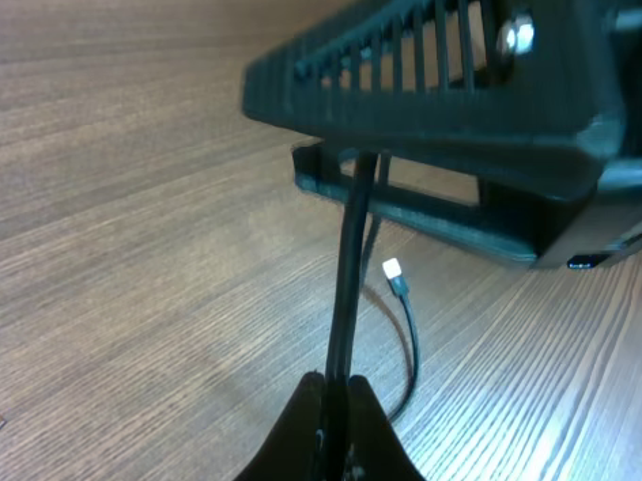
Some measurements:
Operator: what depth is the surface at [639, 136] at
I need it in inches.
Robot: 3 in
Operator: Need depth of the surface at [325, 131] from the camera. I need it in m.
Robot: 0.10 m
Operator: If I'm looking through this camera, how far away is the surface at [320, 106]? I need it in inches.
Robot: 4 in
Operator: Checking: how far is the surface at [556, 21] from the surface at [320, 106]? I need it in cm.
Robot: 5 cm
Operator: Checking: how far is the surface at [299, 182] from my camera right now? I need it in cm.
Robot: 15 cm
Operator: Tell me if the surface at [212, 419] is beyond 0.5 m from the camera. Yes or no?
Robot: no
